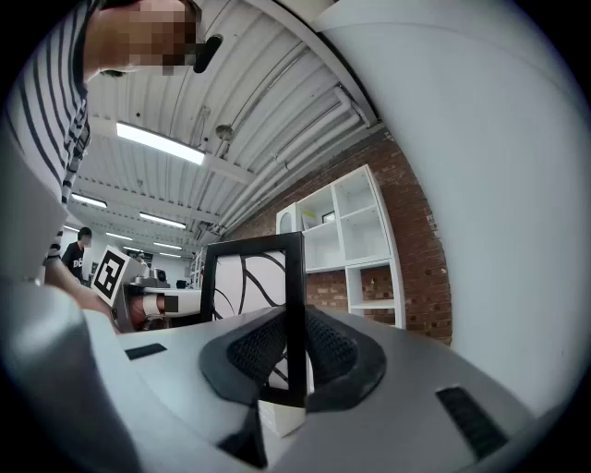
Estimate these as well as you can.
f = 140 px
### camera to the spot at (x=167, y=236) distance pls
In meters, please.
Approximately 3.08m

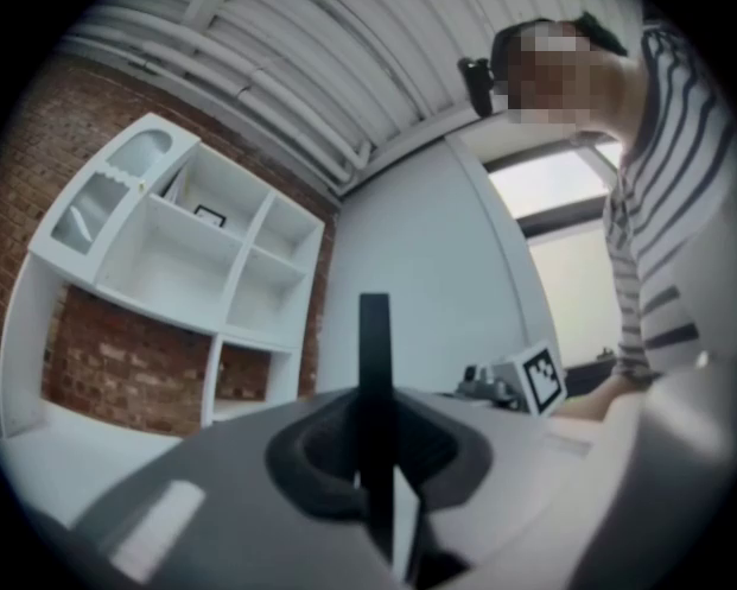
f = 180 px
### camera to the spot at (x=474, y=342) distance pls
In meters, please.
Approximately 0.51m

